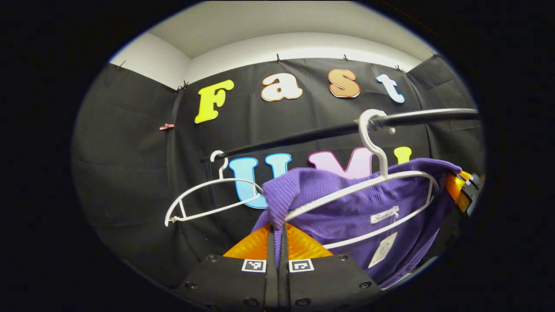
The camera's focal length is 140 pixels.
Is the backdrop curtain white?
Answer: No, it's black.
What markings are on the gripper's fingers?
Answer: Each finger has a square black-and-white marker on it.
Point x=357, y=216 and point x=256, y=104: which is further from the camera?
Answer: point x=256, y=104
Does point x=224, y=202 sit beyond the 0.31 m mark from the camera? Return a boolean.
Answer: True
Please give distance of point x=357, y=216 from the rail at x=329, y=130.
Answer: Roughly 0.14 m in a straight line.
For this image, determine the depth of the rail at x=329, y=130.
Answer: Depth: 0.18 m.
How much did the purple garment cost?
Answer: The photo doesn't show a readable price, so I can't tell.
